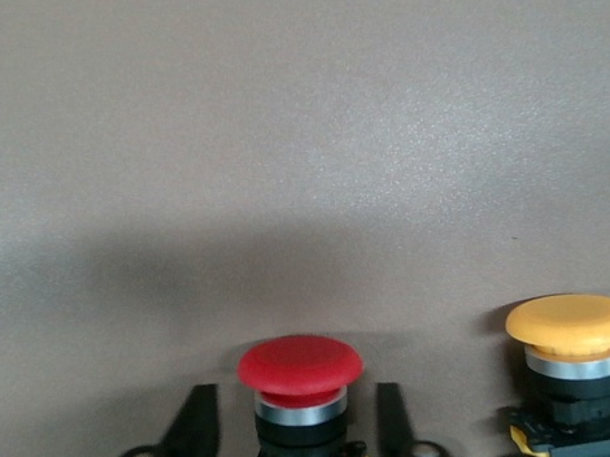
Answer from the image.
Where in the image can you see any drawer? I can't see the drawer here.
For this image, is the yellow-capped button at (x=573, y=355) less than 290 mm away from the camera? Yes.
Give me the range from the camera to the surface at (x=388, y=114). 171 mm.
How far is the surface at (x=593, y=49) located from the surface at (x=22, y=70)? 197 mm.
